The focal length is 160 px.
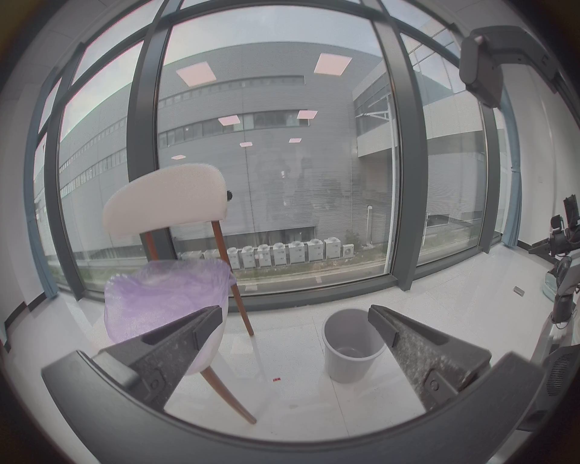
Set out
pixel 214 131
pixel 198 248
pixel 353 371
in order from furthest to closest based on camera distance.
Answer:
1. pixel 198 248
2. pixel 214 131
3. pixel 353 371

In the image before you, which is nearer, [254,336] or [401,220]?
[254,336]

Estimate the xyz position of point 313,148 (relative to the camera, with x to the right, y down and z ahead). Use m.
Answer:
(0.121, -0.429, 0.743)

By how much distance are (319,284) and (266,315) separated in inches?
14.79

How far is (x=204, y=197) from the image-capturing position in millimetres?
418

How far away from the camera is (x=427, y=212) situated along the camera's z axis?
0.92 meters

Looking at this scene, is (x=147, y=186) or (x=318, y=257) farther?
(x=318, y=257)

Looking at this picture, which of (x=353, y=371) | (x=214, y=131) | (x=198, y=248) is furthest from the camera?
(x=198, y=248)

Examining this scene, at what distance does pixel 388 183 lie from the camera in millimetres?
829

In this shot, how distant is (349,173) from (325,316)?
79.4cm

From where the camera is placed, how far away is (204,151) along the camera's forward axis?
2.281 ft

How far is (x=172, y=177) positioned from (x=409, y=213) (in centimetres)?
114.2

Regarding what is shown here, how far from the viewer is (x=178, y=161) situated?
0.69m

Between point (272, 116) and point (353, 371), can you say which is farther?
point (272, 116)

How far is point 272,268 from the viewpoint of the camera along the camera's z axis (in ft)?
2.94

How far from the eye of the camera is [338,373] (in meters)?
0.42

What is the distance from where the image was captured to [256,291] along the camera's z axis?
0.93m

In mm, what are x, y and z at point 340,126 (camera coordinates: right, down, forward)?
(269, -566, 722)

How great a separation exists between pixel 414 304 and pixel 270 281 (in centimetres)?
89.2

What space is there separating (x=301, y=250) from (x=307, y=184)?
36.0 centimetres

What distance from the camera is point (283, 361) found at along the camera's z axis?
1.820 ft

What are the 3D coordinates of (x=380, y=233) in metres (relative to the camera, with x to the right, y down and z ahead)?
(0.570, 0.010, 0.909)

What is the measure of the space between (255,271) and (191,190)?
60.2 centimetres
